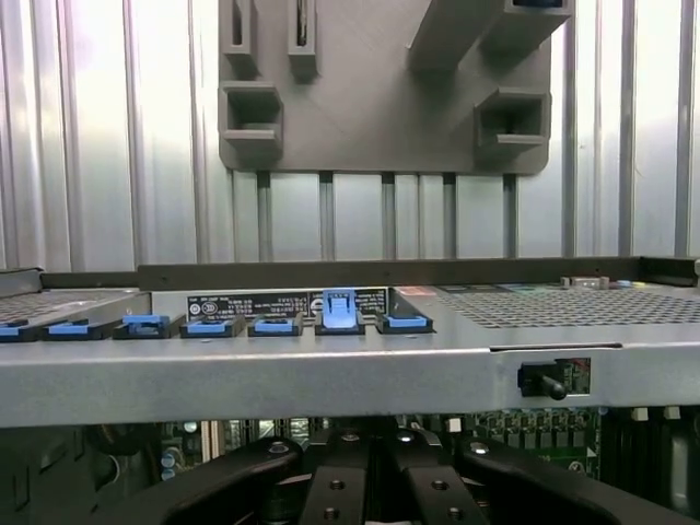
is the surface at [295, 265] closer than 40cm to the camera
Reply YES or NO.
YES
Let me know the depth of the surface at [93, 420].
10.7cm
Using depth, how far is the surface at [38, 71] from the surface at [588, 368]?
32.8cm
